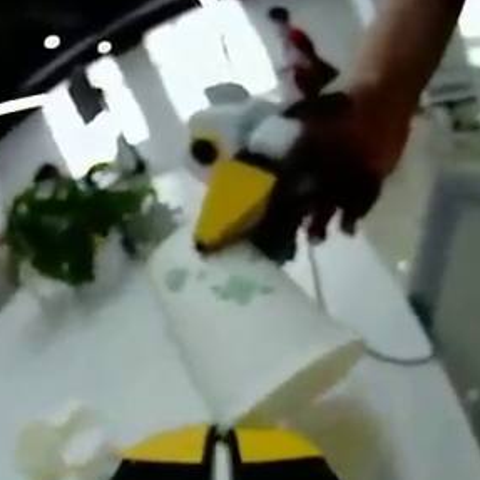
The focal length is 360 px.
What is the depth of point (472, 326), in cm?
29.6
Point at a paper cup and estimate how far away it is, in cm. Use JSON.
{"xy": [263, 350], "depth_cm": 10.9}
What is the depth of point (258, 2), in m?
3.81
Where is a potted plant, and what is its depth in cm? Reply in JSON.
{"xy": [66, 219], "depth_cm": 70.6}
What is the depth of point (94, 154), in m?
4.99
